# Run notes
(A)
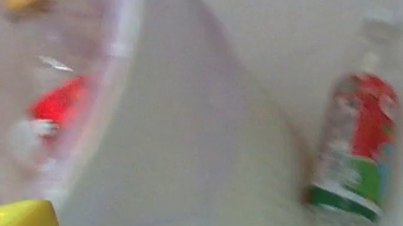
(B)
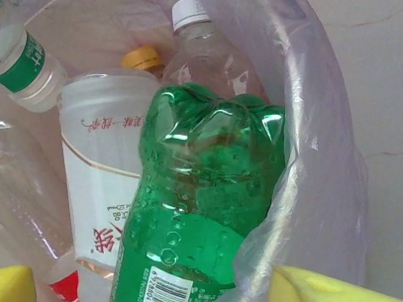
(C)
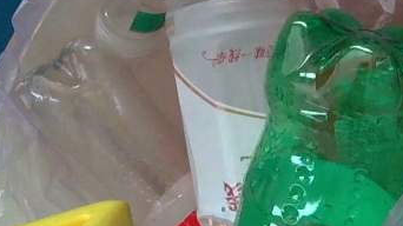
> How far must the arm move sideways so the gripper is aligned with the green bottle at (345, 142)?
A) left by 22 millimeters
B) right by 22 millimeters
B
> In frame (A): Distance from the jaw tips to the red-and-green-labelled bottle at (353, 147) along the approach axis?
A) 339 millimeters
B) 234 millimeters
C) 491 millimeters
B
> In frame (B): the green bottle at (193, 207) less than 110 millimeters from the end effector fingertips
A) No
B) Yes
B
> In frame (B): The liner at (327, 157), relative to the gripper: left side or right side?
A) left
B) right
B
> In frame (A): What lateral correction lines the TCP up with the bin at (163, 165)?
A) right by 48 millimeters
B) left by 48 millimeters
B
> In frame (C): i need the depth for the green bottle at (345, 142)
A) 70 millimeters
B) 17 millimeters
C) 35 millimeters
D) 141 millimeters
D
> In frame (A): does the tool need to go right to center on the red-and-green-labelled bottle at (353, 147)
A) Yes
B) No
A
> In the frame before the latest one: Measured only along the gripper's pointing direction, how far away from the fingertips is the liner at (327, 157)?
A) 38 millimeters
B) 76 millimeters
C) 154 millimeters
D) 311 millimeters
A
